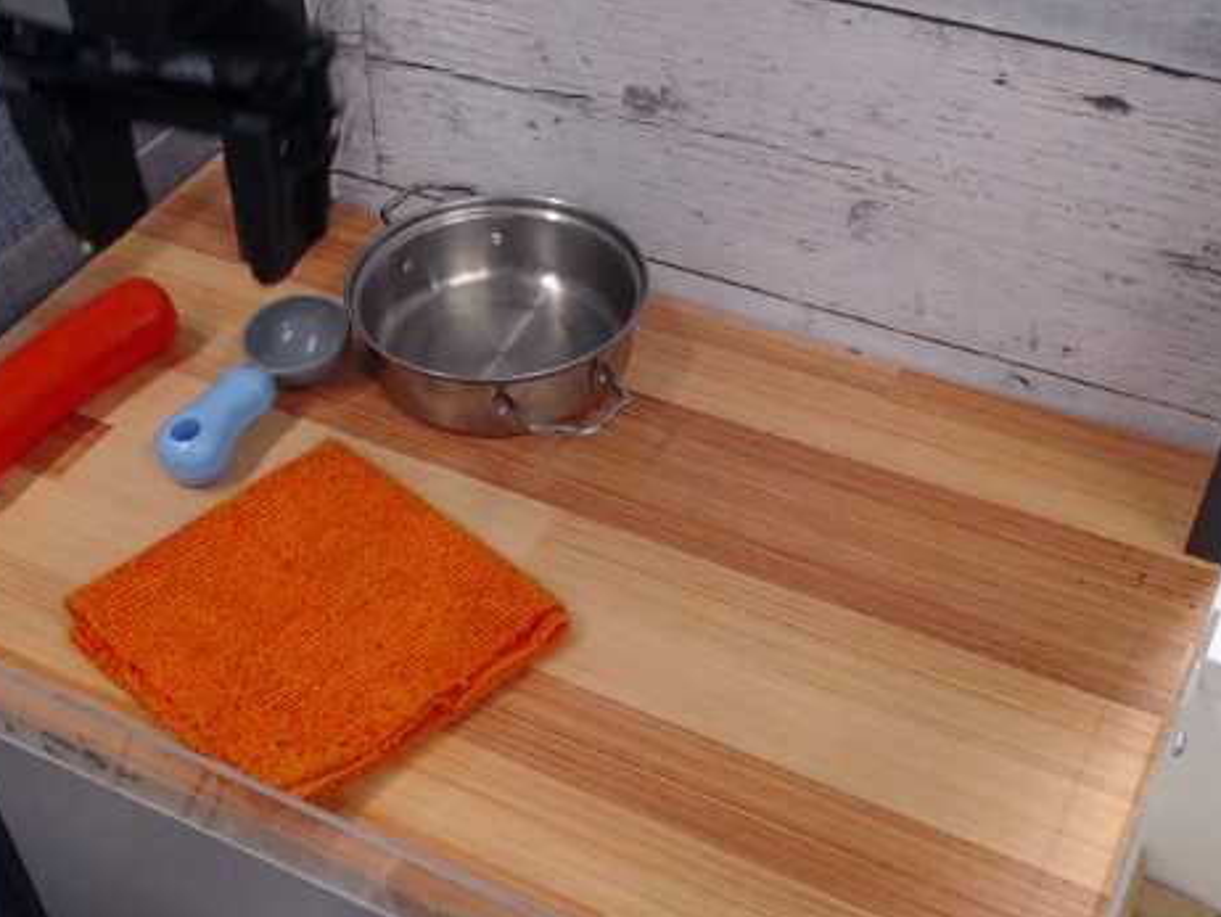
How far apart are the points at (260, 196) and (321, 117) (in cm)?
2.5
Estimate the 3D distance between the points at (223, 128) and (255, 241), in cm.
3.2
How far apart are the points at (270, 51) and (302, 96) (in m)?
0.01
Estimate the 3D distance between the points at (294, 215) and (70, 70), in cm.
6.7
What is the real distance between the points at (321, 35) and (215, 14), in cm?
3.1
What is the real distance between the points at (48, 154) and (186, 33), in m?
0.06
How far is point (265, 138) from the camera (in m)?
0.38
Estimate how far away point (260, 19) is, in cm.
38.5
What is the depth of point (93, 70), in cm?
40.9
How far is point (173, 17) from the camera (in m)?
0.38
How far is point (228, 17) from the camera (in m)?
0.39
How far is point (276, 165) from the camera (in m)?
0.39
